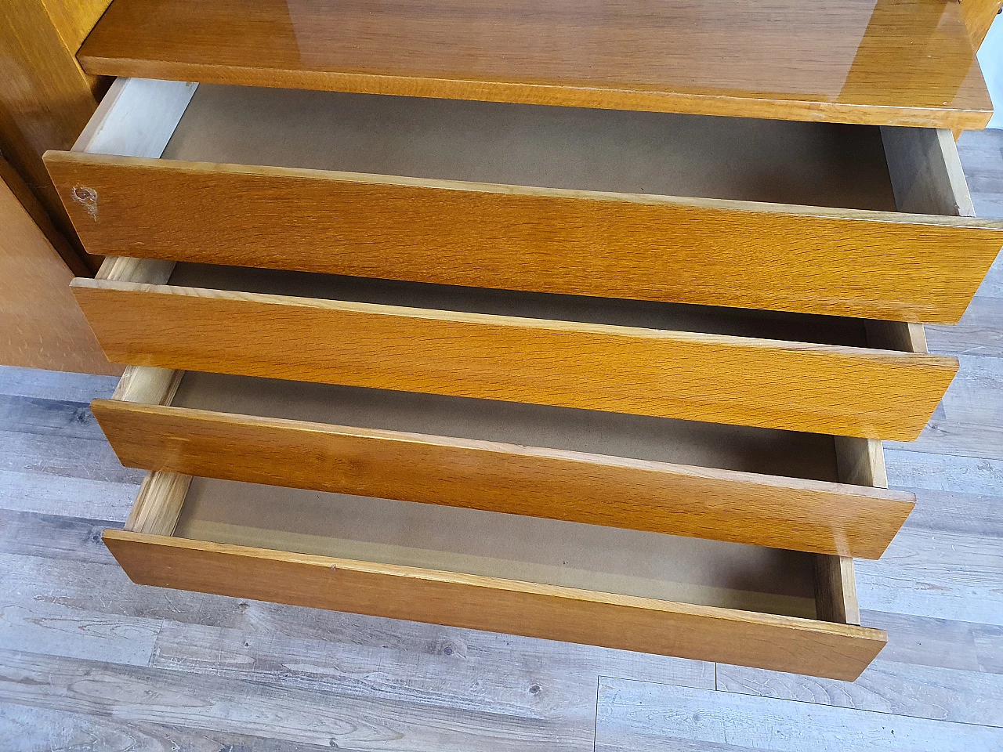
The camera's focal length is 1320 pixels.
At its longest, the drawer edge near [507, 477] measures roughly 2.7 ft.
